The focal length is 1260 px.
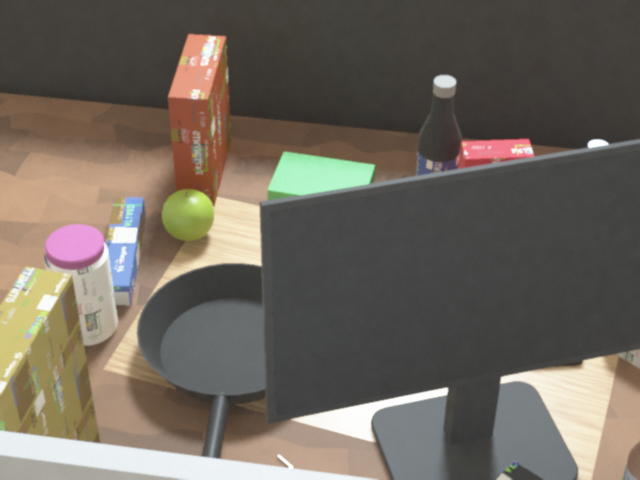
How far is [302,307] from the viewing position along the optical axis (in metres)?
1.288

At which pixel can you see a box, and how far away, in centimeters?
(200, 115), 176.4 centimeters

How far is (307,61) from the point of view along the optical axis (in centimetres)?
198.8

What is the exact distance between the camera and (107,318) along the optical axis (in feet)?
5.380

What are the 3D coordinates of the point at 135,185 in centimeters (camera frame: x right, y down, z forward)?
(-28.0, -8.3, 191.0)

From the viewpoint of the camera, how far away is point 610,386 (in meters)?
1.608

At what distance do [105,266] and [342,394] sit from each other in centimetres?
38.2

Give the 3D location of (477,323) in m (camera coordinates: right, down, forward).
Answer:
(0.172, 0.091, 1.376)

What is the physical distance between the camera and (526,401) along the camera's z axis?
157.5cm

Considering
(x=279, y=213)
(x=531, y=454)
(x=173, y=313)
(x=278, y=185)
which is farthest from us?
(x=278, y=185)

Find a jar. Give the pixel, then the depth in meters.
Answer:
(89,277), 1.576 meters

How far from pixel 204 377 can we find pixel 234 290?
6.10 inches

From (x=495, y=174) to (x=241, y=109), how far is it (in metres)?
0.895

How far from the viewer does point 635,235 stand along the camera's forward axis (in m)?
1.351

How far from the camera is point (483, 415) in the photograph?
1502 mm

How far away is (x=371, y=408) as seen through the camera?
157.8cm

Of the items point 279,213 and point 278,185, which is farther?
point 278,185

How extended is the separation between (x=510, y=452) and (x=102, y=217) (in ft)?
2.318

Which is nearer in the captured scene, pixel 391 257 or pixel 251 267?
pixel 391 257
